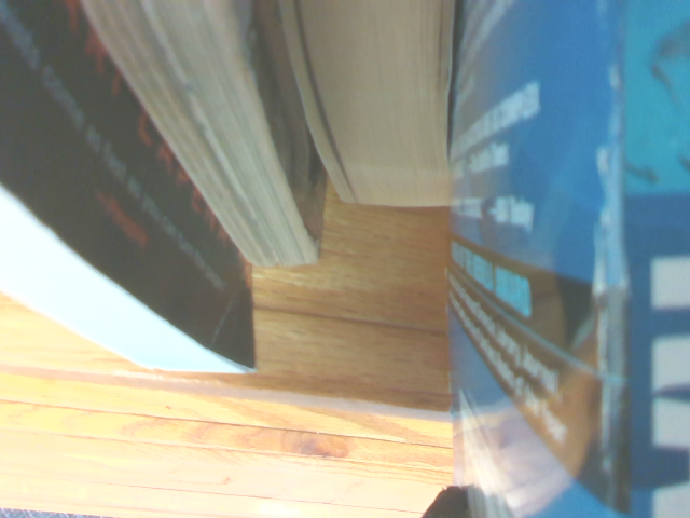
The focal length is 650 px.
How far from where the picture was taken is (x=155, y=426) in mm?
451

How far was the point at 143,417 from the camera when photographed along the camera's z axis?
45.0 cm

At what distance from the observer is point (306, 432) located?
0.471 m

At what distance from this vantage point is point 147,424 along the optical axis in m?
0.450

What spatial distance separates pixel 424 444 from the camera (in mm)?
481
